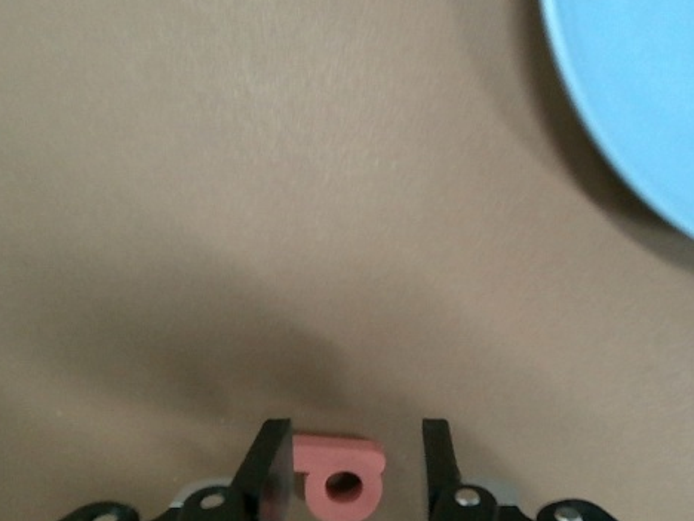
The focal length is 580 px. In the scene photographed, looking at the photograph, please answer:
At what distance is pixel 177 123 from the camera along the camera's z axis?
0.583ft

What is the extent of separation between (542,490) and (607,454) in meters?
0.026

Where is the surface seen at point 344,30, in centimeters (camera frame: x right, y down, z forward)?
(-0.1, -7.3, 17.8)

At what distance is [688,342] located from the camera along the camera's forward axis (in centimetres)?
19.5

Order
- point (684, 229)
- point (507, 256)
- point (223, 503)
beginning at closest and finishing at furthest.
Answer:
point (223, 503) → point (684, 229) → point (507, 256)

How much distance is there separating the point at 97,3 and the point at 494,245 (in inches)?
5.65

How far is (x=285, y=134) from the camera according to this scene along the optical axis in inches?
7.09

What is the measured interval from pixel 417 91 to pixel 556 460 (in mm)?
134

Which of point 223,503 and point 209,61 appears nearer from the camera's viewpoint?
point 223,503

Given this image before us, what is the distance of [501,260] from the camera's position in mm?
188

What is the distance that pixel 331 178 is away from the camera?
0.182 meters

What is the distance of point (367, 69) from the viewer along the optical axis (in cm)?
18.0

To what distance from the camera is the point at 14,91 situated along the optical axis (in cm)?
17.4

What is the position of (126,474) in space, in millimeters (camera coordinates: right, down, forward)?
(-68, 66, 186)

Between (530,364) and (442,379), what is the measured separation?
0.031 meters

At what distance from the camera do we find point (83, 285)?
18.0 centimetres

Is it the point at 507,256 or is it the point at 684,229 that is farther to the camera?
the point at 507,256

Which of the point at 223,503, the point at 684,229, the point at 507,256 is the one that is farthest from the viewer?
the point at 507,256

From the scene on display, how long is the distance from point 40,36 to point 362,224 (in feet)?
0.363

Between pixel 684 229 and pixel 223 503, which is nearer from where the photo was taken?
pixel 223 503

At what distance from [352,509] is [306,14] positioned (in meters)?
0.156

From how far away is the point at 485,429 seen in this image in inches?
7.59

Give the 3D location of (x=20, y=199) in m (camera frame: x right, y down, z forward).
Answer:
(-0.097, -0.018, 0.176)
